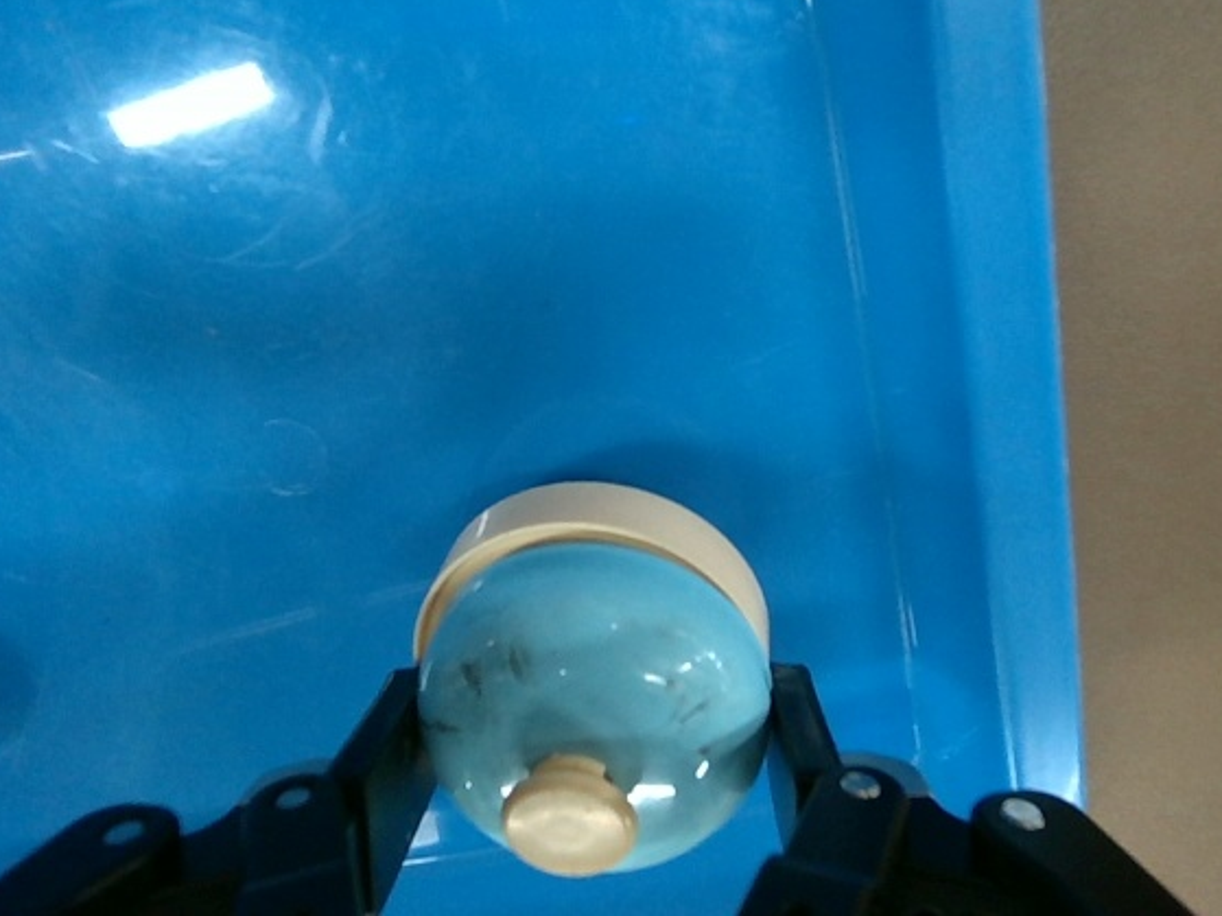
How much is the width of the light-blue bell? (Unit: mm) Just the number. 55
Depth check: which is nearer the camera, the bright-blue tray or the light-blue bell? light-blue bell
